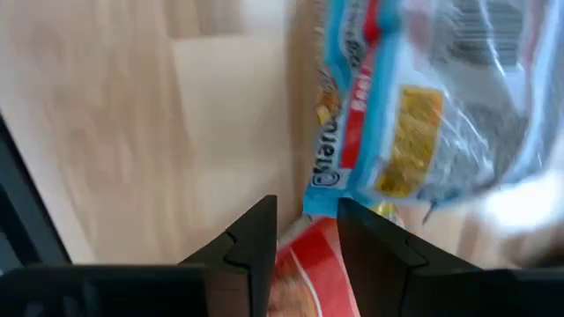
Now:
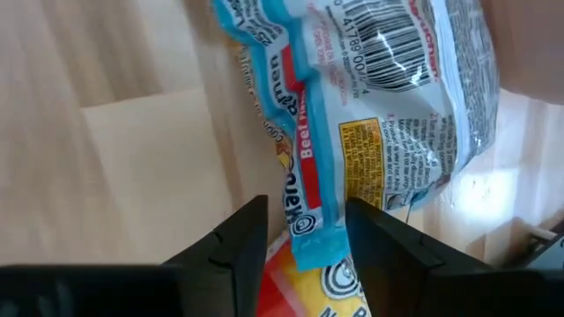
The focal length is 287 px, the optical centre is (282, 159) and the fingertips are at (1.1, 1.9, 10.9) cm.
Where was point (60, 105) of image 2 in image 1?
[152, 33]
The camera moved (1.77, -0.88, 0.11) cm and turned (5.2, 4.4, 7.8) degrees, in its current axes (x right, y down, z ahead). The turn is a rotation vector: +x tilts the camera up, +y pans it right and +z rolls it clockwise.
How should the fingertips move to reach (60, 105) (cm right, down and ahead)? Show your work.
In image 1: (152, 33)
Lens distortion: small
With the camera's turn undone = (152, 33) rotated by (-5.2, -4.4, -7.8) degrees = (115, 79)
Shift in x = 115 - 60 = 55 px
Pixels from centre = 115 - 282 = -167 px
Depth = (focal length * move right - pixels from centre * move ahead) / shift = (287 * 1.77 - (-167) * 0.11) / 55 = (507.99 - (-18.37)) / 55 = 526.36 / 55 = 9.6 cm
Right of the camera = (x - centre x) * depth / focal length = (60 - 282) * 9.6 / 287 = -7.4 cm
Down from the camera = (y - centre y) * depth / focal length = (105 - 159) * 9.6 / 287 = -1.8 cm
From the fingertips = (right, down, depth) - fingertips = (-7.4, -1.8, 9.6) - (1.1, 1.9, 10.9) = (-8.5, -3.7, -1.3) cm
Would the fingertips close on that exact spot? no
